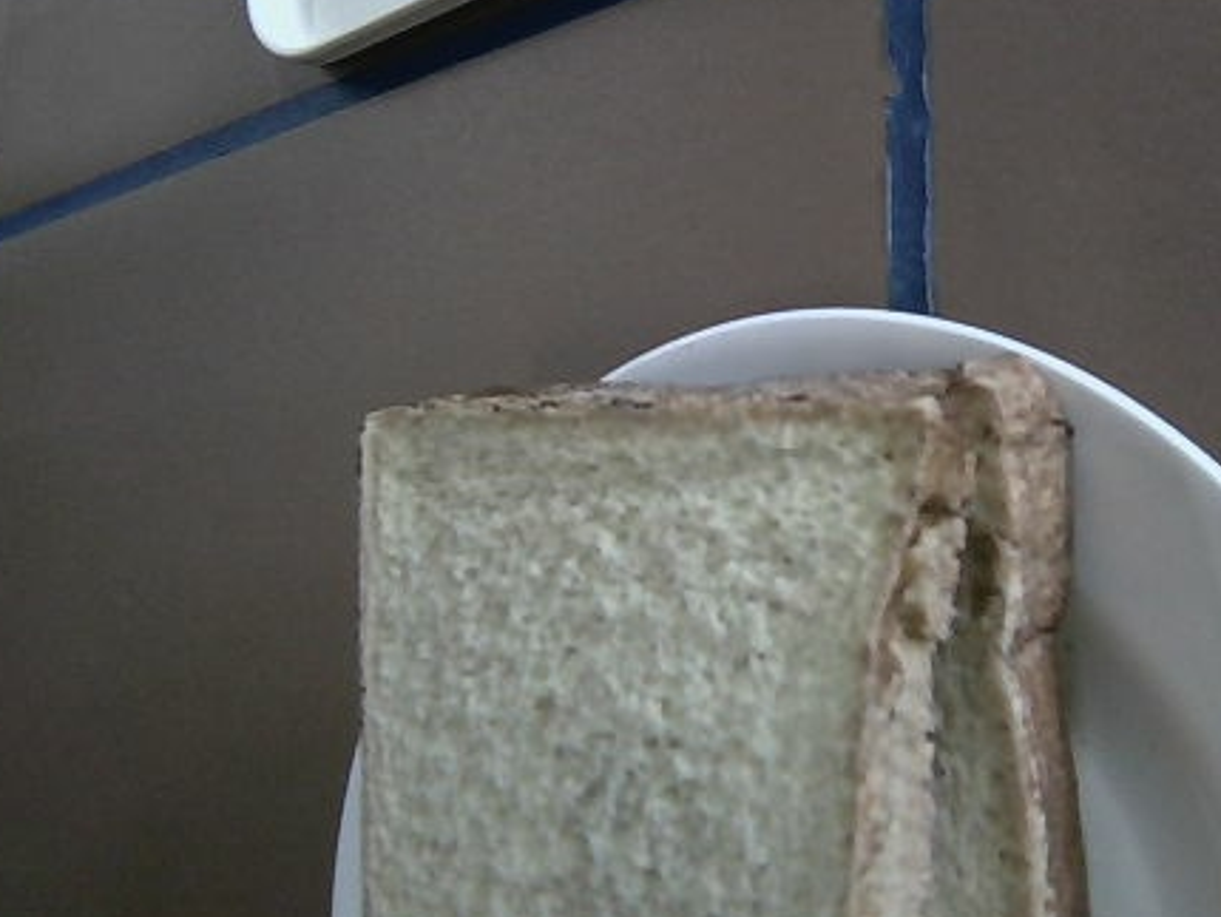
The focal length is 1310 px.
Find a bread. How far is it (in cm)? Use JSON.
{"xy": [663, 608], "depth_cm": 16.8}
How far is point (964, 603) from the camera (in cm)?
18.0
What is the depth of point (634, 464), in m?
0.171
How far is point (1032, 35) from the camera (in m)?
0.241
